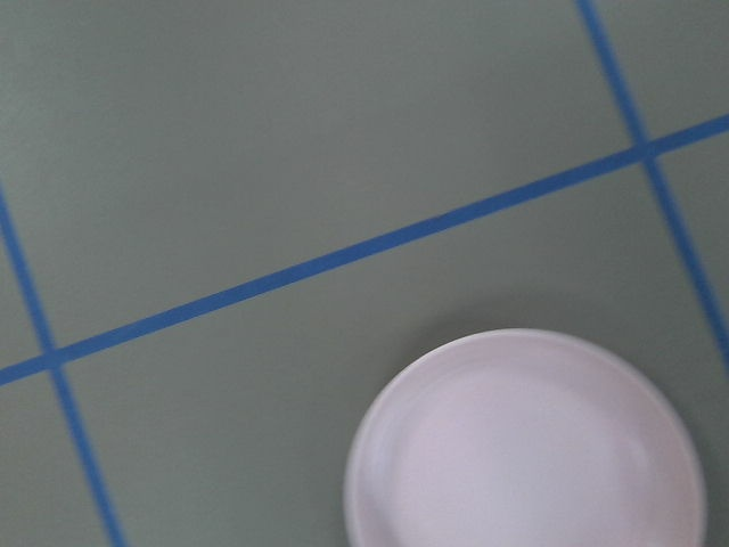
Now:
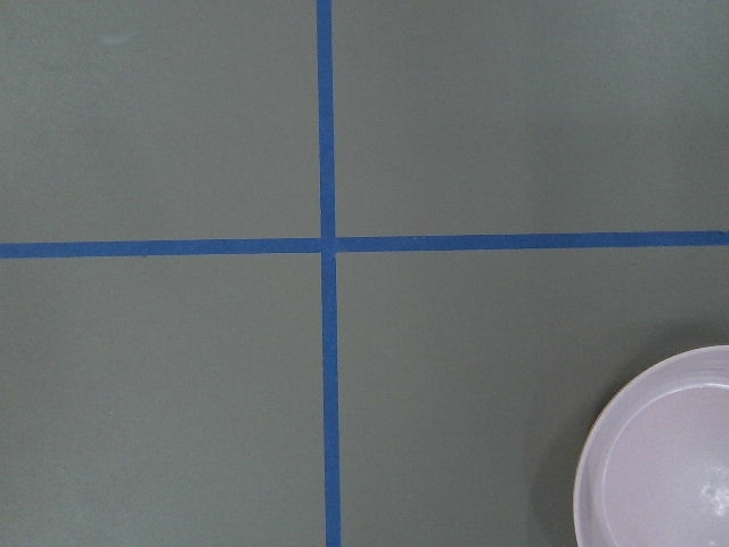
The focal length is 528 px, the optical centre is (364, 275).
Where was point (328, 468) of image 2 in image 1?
out of view
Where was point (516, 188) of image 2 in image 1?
[163, 260]
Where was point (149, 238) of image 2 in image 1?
out of view
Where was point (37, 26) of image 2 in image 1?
out of view
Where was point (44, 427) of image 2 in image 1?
out of view
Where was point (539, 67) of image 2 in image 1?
[151, 132]
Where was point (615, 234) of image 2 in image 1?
[276, 275]
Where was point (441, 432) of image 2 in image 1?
[160, 529]
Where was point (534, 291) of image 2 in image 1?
[211, 358]
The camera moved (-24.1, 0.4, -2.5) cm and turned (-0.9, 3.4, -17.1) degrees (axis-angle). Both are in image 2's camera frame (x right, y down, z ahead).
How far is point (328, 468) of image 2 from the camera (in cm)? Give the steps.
In image 1: out of view, so can't triangulate
Depth ≈ 35.3 cm
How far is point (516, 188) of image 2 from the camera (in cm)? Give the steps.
In image 1: (163, 260)
Lens distortion: small
Without the rotation = (163, 260) rotated by (0.9, -3.4, 17.1) degrees = (141, 187)
Disparity in x = 141 - 516 = -375 px
Pixels from centre = 141 - 364 = -223 px
Depth = (focal length × move right - pixels from centre × move ahead) / disparity = (528 × (-24.1) - (-223) × (-2.5)) / (-375) = (-12724.8 - 557.5) / (-375) = -13282.3 / (-375) = 35.4 cm
